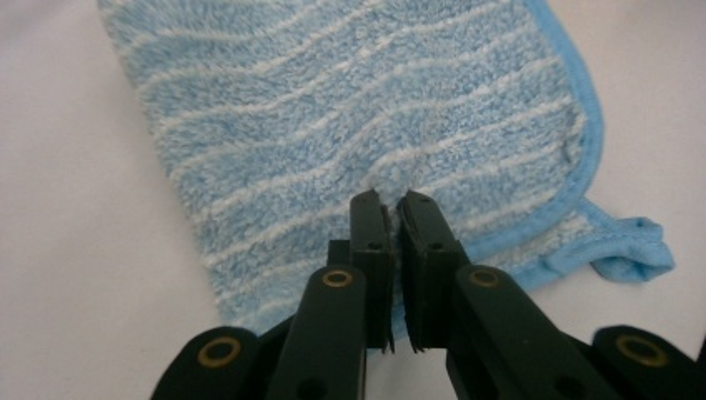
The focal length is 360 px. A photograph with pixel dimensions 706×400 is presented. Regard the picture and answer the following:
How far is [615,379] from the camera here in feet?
0.17

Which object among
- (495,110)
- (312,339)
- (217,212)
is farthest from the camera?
(495,110)

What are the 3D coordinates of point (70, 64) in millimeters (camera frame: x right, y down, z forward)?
(-110, -53, 139)

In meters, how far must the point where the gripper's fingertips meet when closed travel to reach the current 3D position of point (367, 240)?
0.03

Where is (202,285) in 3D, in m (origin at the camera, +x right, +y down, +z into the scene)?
(-0.049, 0.028, 0.117)

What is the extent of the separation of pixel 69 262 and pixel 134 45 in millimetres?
73

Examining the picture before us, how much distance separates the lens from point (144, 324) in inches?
4.46

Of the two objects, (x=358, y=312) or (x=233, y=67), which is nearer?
(x=358, y=312)

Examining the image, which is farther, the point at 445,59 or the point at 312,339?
the point at 445,59

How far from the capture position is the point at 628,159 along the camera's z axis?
0.14 m

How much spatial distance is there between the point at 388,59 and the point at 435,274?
8.7 cm

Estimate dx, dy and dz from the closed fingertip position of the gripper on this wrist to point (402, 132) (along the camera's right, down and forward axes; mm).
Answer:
(6, -29, 2)

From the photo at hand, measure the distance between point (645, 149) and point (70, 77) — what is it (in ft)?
0.74

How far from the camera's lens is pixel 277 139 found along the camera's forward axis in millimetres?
119

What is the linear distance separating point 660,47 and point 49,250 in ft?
0.83

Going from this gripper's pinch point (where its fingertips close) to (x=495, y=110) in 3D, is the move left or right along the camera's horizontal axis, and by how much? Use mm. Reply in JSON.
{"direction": "right", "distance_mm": 40}

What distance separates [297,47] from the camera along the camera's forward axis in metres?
0.14

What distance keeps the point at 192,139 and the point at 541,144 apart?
112 mm

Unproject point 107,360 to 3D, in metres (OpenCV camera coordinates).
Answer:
(-0.075, 0.049, 0.110)

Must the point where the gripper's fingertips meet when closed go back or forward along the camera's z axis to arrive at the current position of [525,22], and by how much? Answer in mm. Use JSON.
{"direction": "forward", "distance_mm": 26}

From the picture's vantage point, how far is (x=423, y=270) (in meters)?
0.07

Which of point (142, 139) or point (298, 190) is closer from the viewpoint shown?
point (298, 190)

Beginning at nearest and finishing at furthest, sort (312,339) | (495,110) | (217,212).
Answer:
(312,339)
(217,212)
(495,110)

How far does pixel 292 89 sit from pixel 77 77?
8.5cm

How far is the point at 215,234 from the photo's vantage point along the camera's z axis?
101 mm

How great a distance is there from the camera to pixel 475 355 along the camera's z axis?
0.07 m

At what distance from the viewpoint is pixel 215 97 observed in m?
0.12
